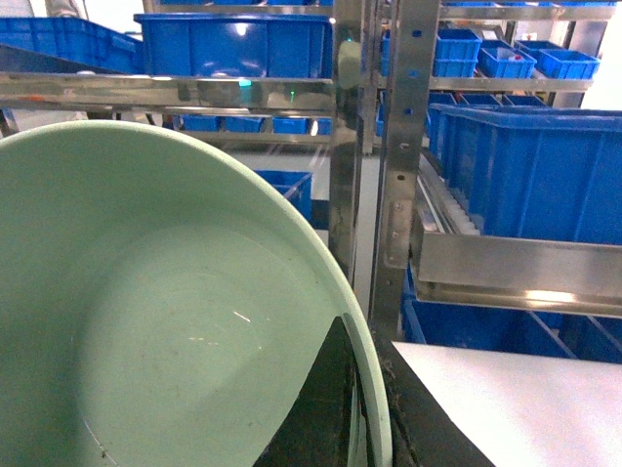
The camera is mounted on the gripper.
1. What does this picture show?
It shows a pale green, bowl-like object up close next to a black gripper, in front of metal shelves stocked with blue containers.
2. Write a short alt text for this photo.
A pale green rounded dish close to the camera, with metal racks of blue bins behind it.
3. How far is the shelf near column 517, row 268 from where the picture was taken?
49.7 cm
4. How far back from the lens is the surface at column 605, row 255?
46.9 cm
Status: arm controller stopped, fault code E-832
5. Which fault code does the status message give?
The fault code is E-832.
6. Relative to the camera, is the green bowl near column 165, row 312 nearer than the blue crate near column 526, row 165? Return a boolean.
true
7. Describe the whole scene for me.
A large, smooth, pale green round object, which looks like a bowl or plate, fills the left side of the view, with black gripper parts beside it at the bottom. Behind it are a white surface and metal shelving holding many blue plastic crates and bins.
